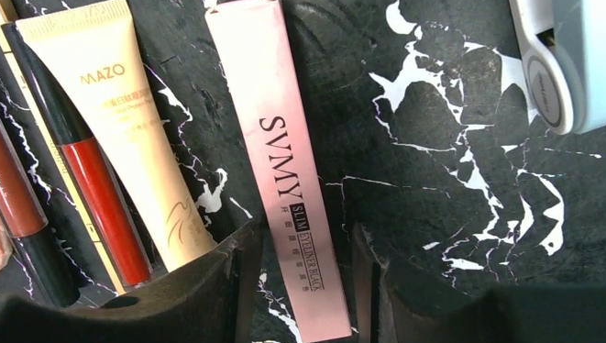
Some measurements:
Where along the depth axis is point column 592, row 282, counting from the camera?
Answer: 147mm
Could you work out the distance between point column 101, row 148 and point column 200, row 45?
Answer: 52mm
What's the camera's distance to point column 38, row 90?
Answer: 129mm
